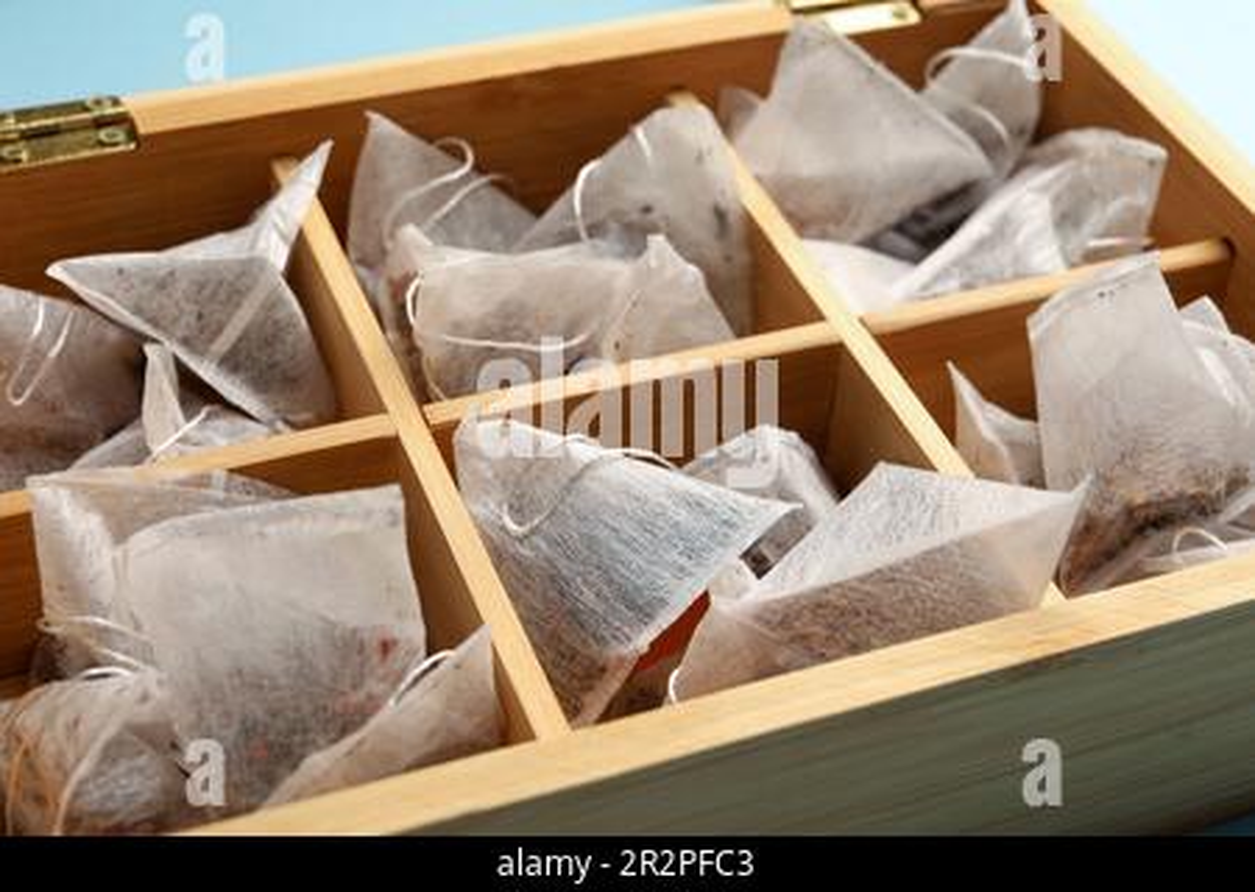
The distance from the camera to the surface at <140, 154> exceeds that to the surface at <885, 525> by 7.1 cm.
In camera coordinates, the tea bag at pixel <885, 575> has a depth of 38.8 cm.
The Euclidean distance from the tea bag at pixel <885, 575> to the surface at <885, 525> measures 1.0 cm.
The distance of the surface at <260, 737> from the surface at <213, 98> is about 12.7 cm.
Of the surface at <260, 737> and the surface at <213, 98>, the more remote from the camera is the surface at <213, 98>.
